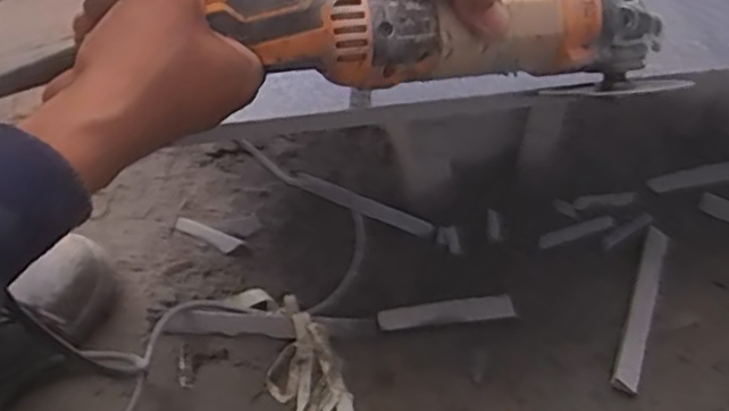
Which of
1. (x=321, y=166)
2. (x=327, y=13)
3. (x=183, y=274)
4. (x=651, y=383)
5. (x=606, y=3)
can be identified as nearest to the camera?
(x=327, y=13)

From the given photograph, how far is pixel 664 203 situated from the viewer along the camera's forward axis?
70.0cm

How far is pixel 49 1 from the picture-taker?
97.0 centimetres

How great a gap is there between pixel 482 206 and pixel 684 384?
24.2cm

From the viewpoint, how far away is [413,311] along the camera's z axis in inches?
24.76

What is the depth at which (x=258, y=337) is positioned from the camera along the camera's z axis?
61.9 centimetres

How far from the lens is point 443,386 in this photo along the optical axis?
0.590 m

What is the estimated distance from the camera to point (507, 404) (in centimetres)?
57.7

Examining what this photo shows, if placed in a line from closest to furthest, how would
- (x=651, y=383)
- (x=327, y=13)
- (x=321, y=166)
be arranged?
1. (x=327, y=13)
2. (x=651, y=383)
3. (x=321, y=166)

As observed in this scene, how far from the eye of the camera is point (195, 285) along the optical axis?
0.657m

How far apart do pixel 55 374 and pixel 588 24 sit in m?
0.502

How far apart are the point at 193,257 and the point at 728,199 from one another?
0.533 meters

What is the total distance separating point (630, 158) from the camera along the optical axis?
0.817 meters

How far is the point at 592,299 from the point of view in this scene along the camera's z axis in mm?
638

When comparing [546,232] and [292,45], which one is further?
[546,232]

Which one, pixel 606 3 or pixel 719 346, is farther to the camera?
pixel 719 346

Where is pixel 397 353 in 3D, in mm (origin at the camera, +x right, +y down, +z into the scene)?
(29, 129, 610)

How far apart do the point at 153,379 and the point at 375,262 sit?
0.731 ft

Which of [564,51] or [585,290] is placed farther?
[585,290]

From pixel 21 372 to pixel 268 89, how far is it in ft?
1.023

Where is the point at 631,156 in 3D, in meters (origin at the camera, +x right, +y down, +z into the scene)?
(0.312, -0.058, 0.815)

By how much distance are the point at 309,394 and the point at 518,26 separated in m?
0.348

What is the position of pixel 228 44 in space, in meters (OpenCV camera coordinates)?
(-0.072, -0.086, 0.372)
